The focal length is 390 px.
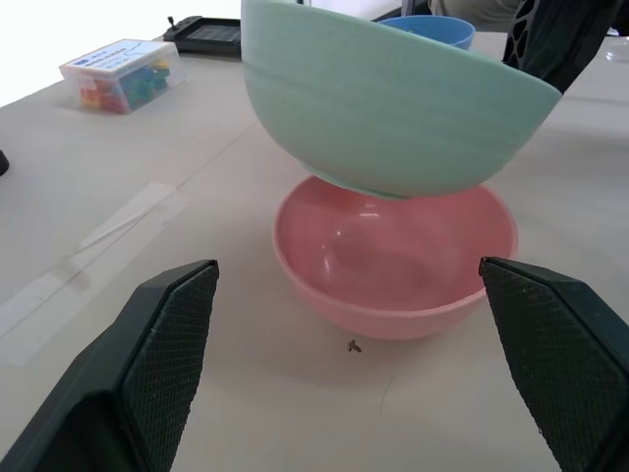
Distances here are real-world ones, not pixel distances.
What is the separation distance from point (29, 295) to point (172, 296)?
293mm

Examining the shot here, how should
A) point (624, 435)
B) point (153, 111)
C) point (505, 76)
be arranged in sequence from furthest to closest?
point (153, 111)
point (505, 76)
point (624, 435)

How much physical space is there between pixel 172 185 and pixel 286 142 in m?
0.243

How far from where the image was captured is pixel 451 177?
0.524 feet

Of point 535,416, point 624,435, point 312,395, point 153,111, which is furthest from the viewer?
point 153,111

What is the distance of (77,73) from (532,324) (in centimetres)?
62.3

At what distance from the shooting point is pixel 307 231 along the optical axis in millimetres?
273

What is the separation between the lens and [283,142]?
7.05 inches

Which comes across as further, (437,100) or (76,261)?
(76,261)

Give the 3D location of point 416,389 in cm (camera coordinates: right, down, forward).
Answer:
(5.5, 8.2, 20.8)

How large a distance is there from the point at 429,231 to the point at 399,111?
16.0 centimetres

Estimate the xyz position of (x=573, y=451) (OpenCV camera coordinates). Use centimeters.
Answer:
(4.5, 3.7, 6.6)

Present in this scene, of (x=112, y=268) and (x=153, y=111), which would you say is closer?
(x=112, y=268)

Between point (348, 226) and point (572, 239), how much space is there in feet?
0.525

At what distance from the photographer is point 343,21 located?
125mm

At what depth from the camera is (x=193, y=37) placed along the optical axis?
68.2 cm

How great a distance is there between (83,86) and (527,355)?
2.061ft

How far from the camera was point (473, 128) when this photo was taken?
140mm

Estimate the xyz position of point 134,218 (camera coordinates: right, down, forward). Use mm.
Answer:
(-162, -17, 351)

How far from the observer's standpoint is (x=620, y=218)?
28.5cm

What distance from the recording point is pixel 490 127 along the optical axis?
14.1 centimetres

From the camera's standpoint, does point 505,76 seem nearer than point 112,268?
Yes

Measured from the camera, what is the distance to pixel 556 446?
0.070 metres
